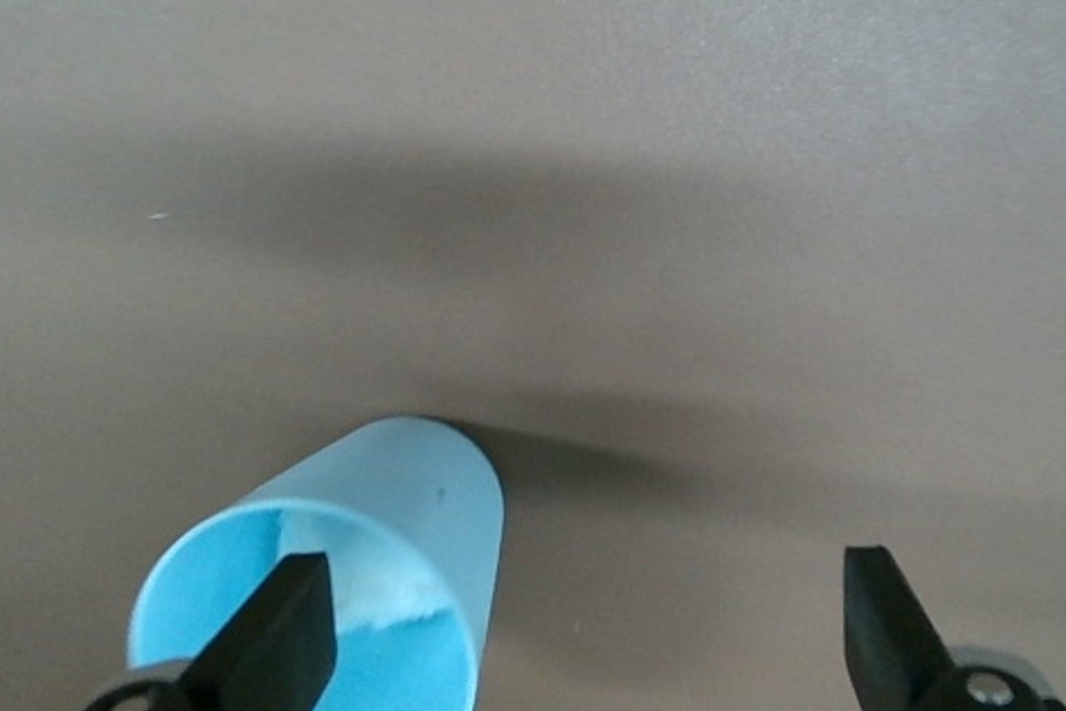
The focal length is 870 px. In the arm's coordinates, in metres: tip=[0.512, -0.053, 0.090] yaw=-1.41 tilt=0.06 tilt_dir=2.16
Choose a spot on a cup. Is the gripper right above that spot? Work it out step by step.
Cup: at (401, 500)
Where the gripper would land: (625, 399)
Error right in the picture ≈ -0.048 m
Error up in the picture ≈ -0.005 m
Picture right, in the arm's axes = (cos(yaw), sin(yaw)) = (cos(-1.41), sin(-1.41)) = (0.160, -0.987)
Picture up, in the arm's axes = (-sin(yaw), cos(yaw)) = (0.987, 0.160)
Move = error right · picture right + error up · picture up = -0.048 · (0.160, -0.987) + (-0.005) · (0.987, 0.160) = (-0.013, 0.047) m
New position = tip + move = (0.512, -0.053) + (-0.013, 0.047) = (0.499, -0.006) m
Distance to move = √((-0.013)² + 0.047²) = 0.049 m
Lined up (within 0.02 m)? 0.049 ≥ 0.02, so no
